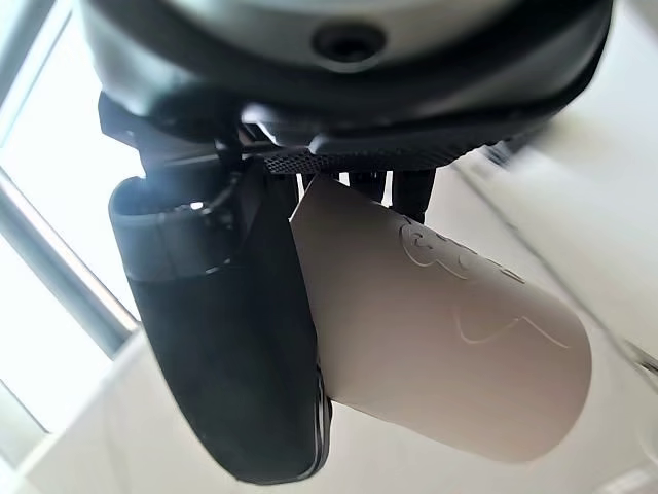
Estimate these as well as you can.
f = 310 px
For this image, determine the depth of pixel [423, 314].
(A) 2.8 centimetres (B) 8.6 centimetres (C) 1.6 centimetres (D) 4.9 centimetres
Answer: (B)
Please tell me the depth of pixel [615, 223] as seen from the camera.
(A) 6.4 centimetres (B) 28.3 centimetres (C) 10.5 centimetres (D) 17.2 centimetres
Answer: (B)
What's the distance between pixel [232, 189] and pixel [423, 314]?
(A) 1.3 centimetres (B) 2.8 centimetres (C) 6.1 centimetres (D) 13.0 centimetres
Answer: (C)
So how far away from us is pixel [395, 93] in this picture?
(A) 4.5 centimetres (B) 2.7 centimetres
Answer: (A)
quick q: pixel [232, 189] farther from cam than pixel [500, 287]?
(A) No (B) Yes
Answer: (A)
At what distance from the camera does pixel [153, 332] appear?
(A) 3.9 centimetres (B) 6.2 centimetres
Answer: (B)
